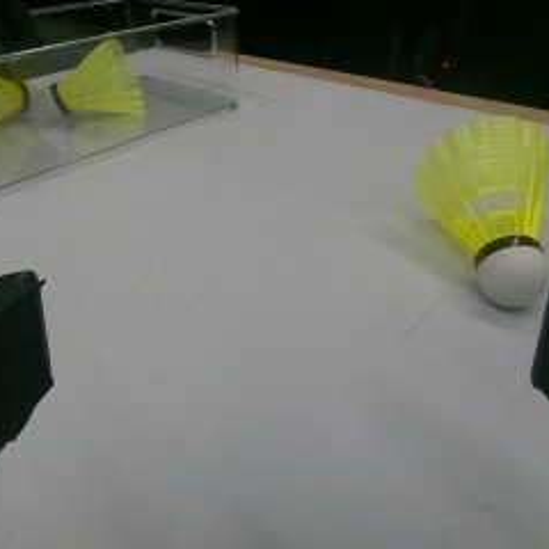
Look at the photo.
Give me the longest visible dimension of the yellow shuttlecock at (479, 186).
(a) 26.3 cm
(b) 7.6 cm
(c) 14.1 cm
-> b
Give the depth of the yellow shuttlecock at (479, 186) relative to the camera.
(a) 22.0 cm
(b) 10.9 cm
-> a
